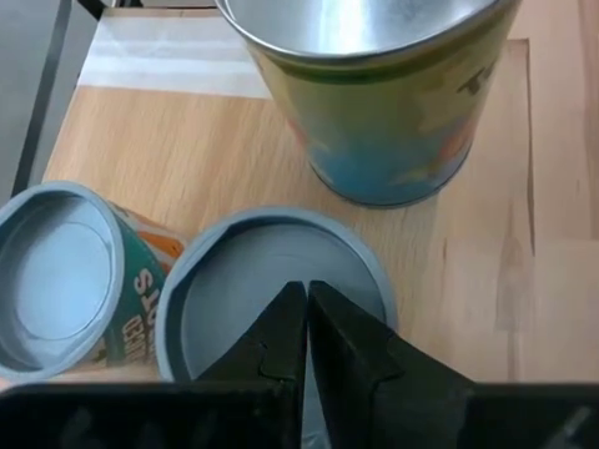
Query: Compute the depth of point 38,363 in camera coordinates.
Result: Approximately 11.9 centimeters.
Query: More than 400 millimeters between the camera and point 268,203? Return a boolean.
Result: False
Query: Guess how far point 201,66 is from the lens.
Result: Approximately 19.9 centimeters.
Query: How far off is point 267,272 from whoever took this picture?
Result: Approximately 12.0 centimeters.
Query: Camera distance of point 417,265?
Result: Approximately 29.5 centimeters.
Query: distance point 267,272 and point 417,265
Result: Approximately 19.9 centimeters.
